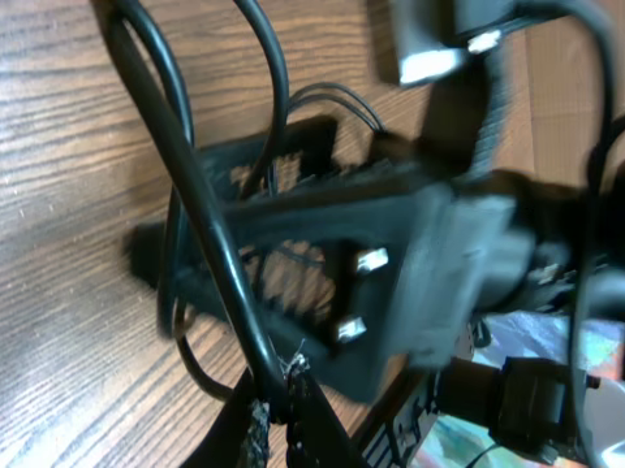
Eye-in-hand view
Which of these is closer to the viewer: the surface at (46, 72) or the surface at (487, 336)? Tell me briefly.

The surface at (46, 72), it seems.

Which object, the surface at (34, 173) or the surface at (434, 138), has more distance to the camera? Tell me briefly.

I think the surface at (34, 173).

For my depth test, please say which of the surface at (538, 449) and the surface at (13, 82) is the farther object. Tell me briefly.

Probably the surface at (538, 449).

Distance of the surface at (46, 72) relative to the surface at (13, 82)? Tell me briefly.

Estimated: 1.6 centimetres.

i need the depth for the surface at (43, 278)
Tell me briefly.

About 19.6 centimetres from the camera.

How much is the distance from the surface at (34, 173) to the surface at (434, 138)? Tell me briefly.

Somewhere around 17.9 centimetres.

